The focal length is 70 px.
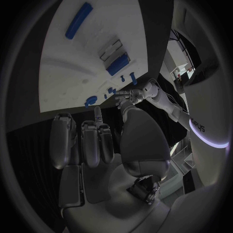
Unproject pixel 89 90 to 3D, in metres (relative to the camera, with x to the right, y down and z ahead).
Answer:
(-0.103, -0.085, 0.253)

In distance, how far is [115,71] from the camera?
0.523 feet

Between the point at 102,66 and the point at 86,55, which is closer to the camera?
the point at 86,55

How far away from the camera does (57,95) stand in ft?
0.478

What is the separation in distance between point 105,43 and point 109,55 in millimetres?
26

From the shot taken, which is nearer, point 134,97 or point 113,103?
point 134,97

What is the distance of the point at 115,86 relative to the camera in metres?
0.320

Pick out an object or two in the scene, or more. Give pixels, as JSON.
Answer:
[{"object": "bar", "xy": [79, 20]}]

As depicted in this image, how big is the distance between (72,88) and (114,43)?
15.0 cm

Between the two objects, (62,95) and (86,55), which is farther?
(62,95)

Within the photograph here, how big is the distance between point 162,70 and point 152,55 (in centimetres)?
142.9

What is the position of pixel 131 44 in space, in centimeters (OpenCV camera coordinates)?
(4.4, -14.9, 12.8)

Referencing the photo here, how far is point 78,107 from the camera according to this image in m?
0.353

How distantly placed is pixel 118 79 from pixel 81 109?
29.2cm

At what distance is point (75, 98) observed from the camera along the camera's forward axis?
0.801ft

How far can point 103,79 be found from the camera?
0.230 metres

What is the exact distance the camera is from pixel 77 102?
0.283 metres

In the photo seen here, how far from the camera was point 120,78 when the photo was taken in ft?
0.883
